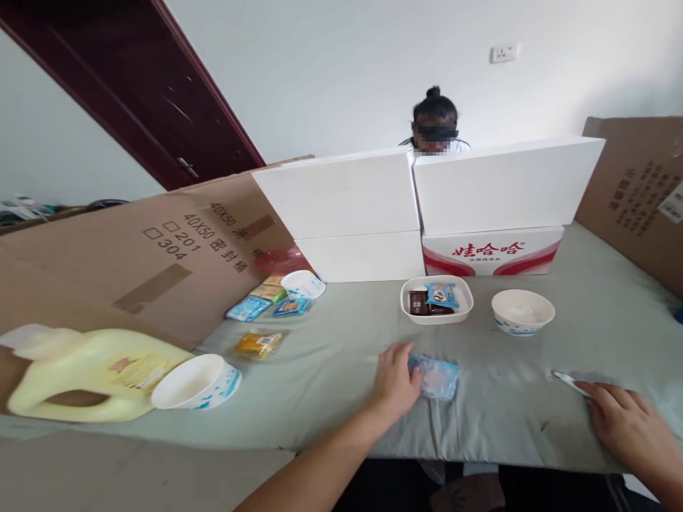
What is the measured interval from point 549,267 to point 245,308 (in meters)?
0.899

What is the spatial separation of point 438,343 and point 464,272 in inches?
11.22

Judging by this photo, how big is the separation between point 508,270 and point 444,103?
85.0 cm

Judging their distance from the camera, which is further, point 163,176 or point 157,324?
point 163,176

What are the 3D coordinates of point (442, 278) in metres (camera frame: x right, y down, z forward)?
(0.269, 0.080, 0.548)

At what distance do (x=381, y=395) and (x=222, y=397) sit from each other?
1.136 ft

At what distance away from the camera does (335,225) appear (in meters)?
0.585

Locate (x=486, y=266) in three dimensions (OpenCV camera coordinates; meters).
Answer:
(0.401, 0.038, 0.542)

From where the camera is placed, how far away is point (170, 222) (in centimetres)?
69.7

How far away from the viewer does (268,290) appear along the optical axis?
2.624 feet

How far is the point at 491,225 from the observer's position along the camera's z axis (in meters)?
0.458

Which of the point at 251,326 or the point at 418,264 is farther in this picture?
the point at 251,326

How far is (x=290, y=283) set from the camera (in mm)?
712

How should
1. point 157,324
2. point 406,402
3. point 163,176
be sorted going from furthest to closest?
point 163,176 > point 157,324 > point 406,402

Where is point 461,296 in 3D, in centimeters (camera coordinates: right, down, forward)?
(31.2, 14.4, 52.6)

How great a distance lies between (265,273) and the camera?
2.978 ft

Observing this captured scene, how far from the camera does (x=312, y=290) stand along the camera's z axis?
71.8 cm

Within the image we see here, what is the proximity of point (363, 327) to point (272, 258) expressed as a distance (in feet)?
1.729

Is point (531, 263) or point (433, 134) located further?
point (433, 134)

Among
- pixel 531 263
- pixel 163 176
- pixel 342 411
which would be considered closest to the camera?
pixel 342 411

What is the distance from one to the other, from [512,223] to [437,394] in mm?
482

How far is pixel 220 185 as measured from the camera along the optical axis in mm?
803

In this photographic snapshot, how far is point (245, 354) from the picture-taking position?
59.6cm
